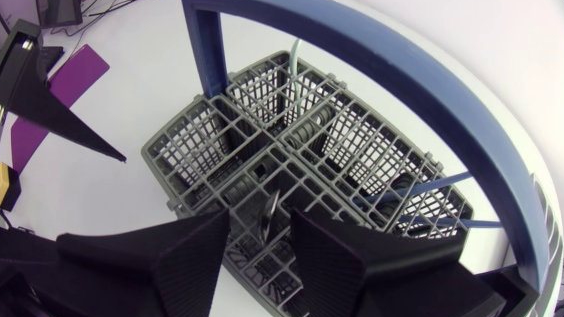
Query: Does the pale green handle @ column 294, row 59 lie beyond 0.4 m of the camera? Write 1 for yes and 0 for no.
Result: 0
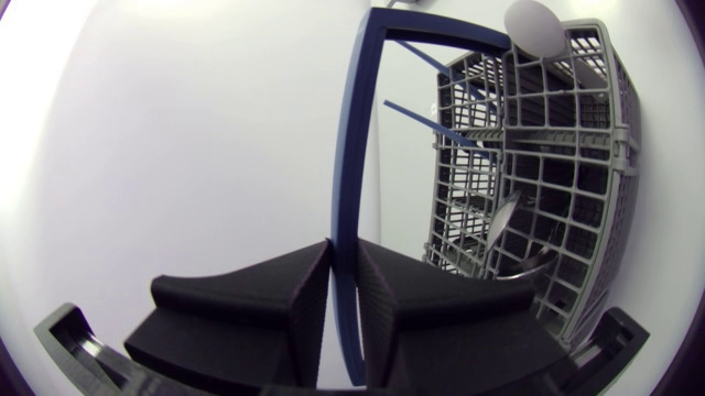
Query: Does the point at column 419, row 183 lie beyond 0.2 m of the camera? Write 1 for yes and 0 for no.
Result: 1
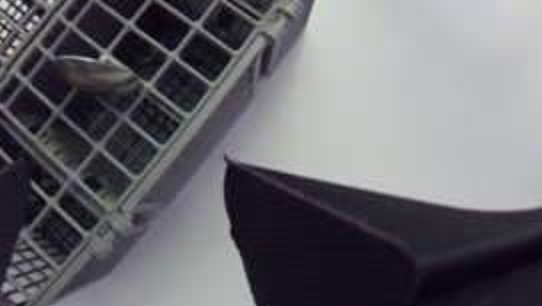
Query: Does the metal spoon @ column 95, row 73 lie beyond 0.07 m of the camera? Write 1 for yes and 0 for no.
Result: 1
